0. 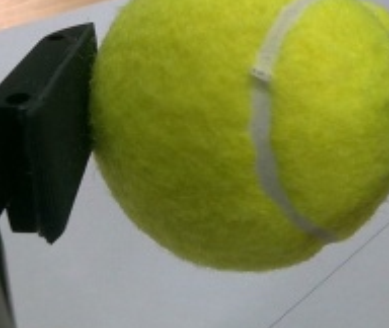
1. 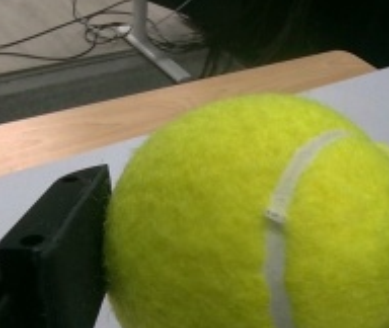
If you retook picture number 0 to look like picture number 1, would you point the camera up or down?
up
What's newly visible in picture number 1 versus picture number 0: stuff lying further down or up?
up
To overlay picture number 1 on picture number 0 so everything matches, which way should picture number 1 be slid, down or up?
up
